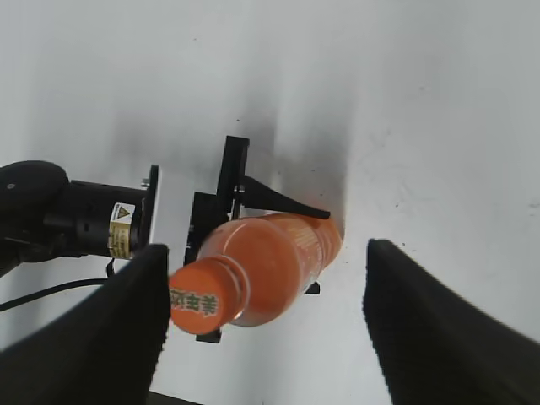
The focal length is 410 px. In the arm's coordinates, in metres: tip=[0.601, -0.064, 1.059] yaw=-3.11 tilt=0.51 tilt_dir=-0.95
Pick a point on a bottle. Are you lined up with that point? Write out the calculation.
Bottle: at (278, 254)
Spot straight below the gripper: (350, 212)
Gap right in the image ≈ -0.019 m
Gap up in the image ≈ -0.009 m
Image right, in the arm's axes = (cos(yaw), sin(yaw)) = (cos(-3.11), sin(-3.11)) = (-1.000, -0.032)
Image up, in the arm's axes = (-sin(yaw), cos(yaw)) = (0.032, -1.000)
Move = gap right × image right + gap up × image up = -0.019 × (-1.000, -0.032) + (-0.009) × (0.032, -1.000) = (0.019, 0.010) m
Goal = tip + move = (0.601, -0.064) + (0.019, 0.010) = (0.620, -0.054) m
Length of the move = √(0.019² + 0.010²) = 0.021 m
Lined up (within 0.02 m)? 0.021 ≥ 0.02, so no
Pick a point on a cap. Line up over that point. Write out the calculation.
Cap: at (201, 299)
Spot straight below the gripper: (350, 212)
Gap right in the image ≈ -0.039 m
Gap up in the image ≈ -0.020 m
Image right, in the arm's axes = (cos(yaw), sin(yaw)) = (cos(-3.11), sin(-3.11)) = (-1.000, -0.032)
Image up, in the arm's axes = (-sin(yaw), cos(yaw)) = (0.032, -1.000)
Move = gap right × image right + gap up × image up = -0.039 × (-1.000, -0.032) + (-0.020) × (0.032, -1.000) = (0.038, 0.021) m
Goal = tip + move = (0.601, -0.064) + (0.038, 0.021) = (0.639, -0.043) m
Length of the move = √(0.038² + 0.021²) = 0.043 m
Already lined up (within 0.02 m)? 0.043 ≥ 0.02, so no
